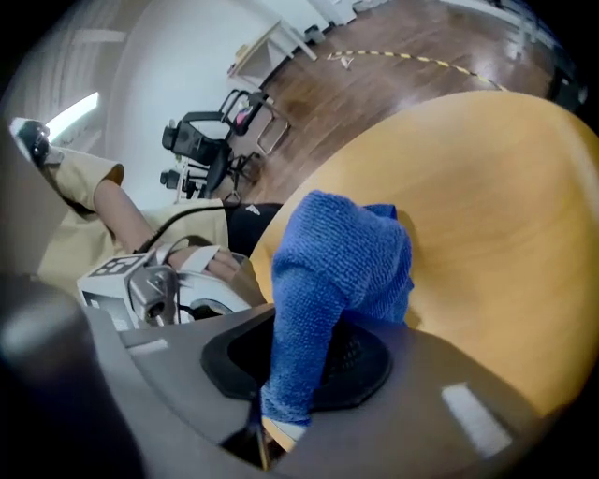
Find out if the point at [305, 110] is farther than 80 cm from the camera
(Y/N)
Y.
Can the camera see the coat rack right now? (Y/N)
N.
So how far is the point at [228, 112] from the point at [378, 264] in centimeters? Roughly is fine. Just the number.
158
